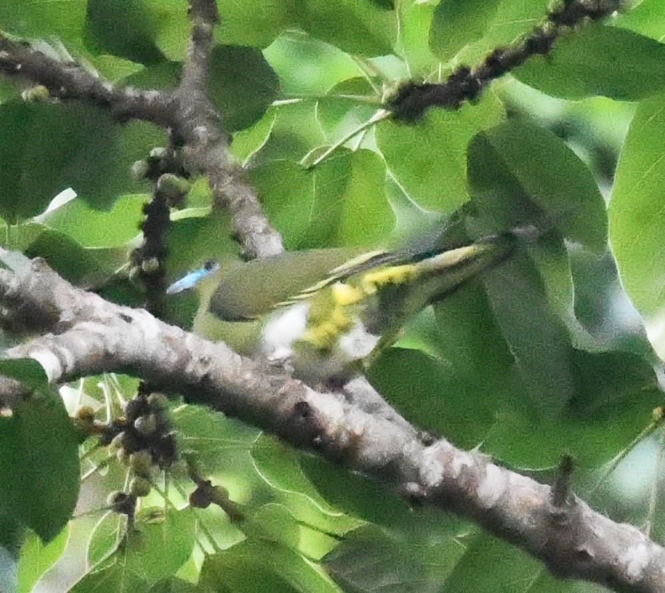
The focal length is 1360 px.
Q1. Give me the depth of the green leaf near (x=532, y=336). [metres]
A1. 0.967 m

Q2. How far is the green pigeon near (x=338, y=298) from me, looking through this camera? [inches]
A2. 35.4 in

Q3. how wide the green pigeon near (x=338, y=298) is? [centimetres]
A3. 8.5 cm

